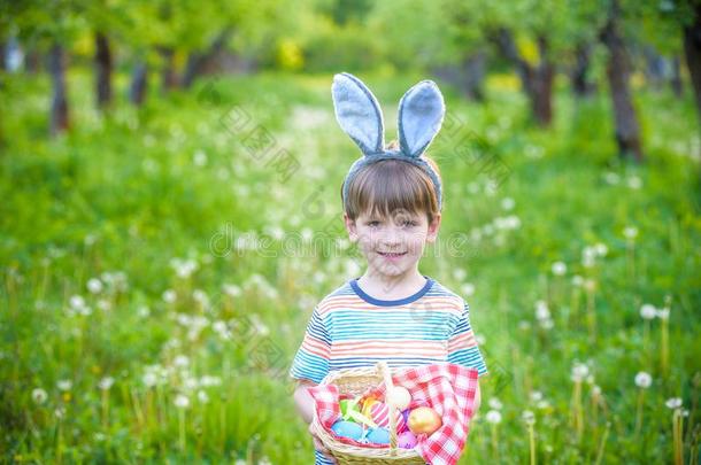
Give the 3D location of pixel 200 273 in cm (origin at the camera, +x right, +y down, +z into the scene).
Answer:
(-133, 37, 598)

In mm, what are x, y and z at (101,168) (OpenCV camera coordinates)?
(-2828, -731, 7656)

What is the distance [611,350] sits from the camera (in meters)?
4.33

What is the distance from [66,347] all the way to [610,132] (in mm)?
7947

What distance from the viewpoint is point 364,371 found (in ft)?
6.96

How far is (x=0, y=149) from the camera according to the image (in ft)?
27.6

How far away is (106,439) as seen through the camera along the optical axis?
340 centimetres

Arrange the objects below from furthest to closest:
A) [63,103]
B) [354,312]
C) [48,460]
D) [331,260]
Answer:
1. [63,103]
2. [331,260]
3. [48,460]
4. [354,312]

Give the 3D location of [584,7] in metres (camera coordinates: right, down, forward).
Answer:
(2.76, -2.65, 7.94)

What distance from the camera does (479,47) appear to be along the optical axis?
1441 centimetres

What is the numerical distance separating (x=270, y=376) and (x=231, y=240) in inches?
97.6

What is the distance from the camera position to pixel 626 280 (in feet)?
17.4

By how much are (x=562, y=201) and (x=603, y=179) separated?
0.97 metres

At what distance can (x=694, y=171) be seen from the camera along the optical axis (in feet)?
24.8

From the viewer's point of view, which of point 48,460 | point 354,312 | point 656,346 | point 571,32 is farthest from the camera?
point 571,32

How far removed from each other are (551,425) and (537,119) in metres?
9.40

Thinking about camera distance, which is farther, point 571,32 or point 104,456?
point 571,32

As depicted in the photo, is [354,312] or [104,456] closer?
[354,312]

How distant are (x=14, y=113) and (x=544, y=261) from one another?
1224 cm

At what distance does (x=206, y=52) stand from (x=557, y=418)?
18887mm

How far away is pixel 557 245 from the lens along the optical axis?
620 cm

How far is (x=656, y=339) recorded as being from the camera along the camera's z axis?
4.41 meters

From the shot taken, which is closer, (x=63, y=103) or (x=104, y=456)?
(x=104, y=456)
